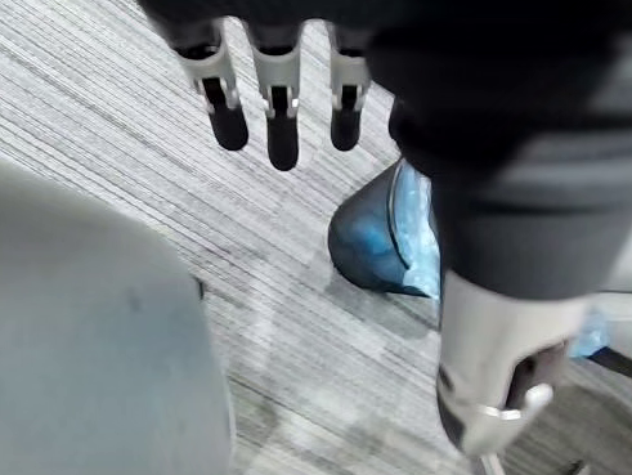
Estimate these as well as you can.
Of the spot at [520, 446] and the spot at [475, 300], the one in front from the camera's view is the spot at [475, 300].
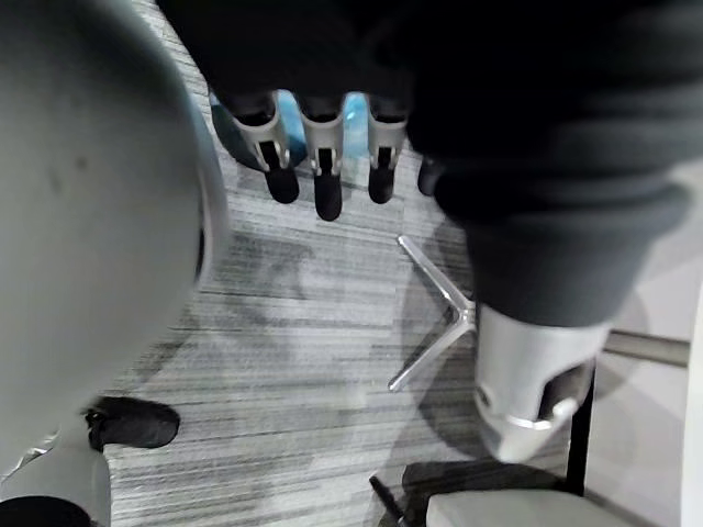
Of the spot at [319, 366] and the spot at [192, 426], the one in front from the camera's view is the spot at [192, 426].
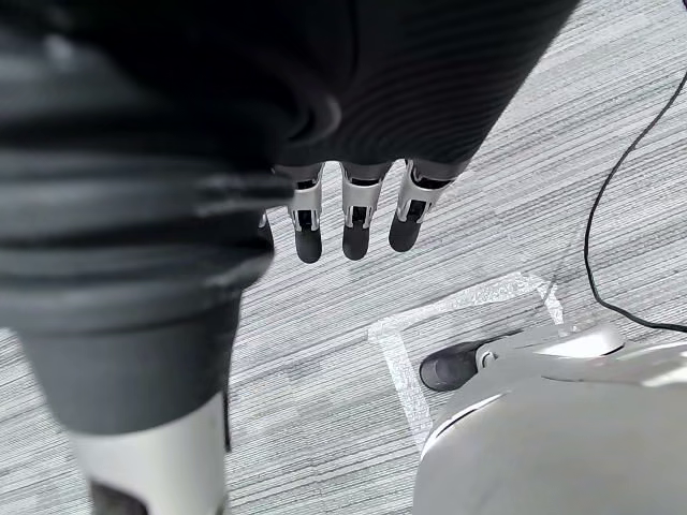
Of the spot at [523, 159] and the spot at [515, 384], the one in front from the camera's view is the spot at [515, 384].
